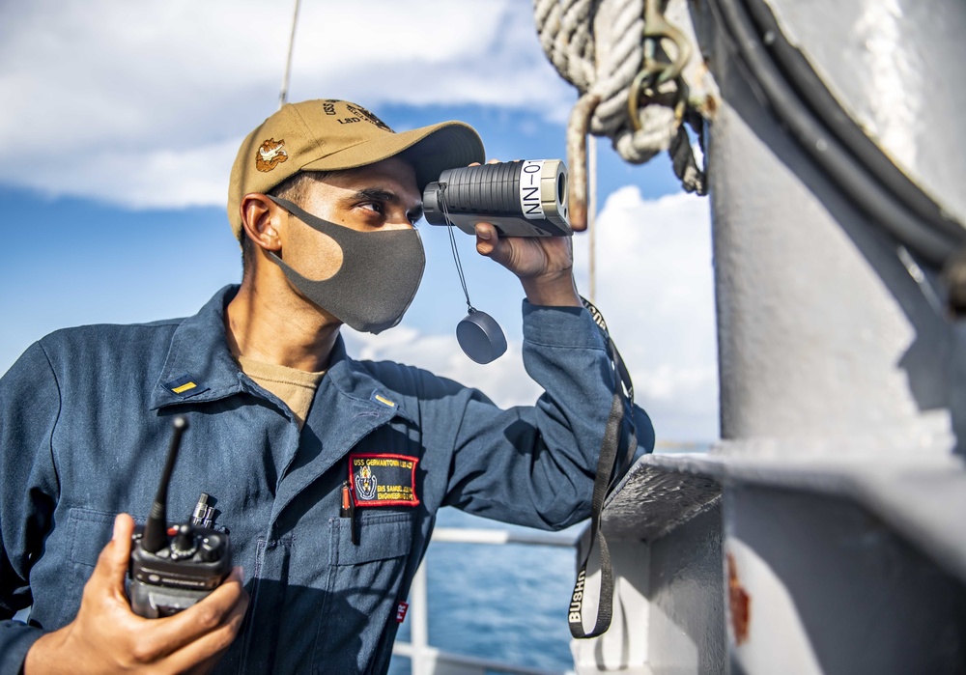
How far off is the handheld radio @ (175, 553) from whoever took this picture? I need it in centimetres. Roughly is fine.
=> 63 centimetres
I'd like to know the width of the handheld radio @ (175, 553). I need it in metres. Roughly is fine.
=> 0.07 metres
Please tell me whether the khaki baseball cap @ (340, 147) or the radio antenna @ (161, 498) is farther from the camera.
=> the khaki baseball cap
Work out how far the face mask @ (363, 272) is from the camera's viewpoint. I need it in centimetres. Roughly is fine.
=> 96 centimetres
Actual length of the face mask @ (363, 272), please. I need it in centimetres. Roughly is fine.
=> 19 centimetres
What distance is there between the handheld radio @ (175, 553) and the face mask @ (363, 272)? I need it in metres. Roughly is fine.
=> 0.41 metres
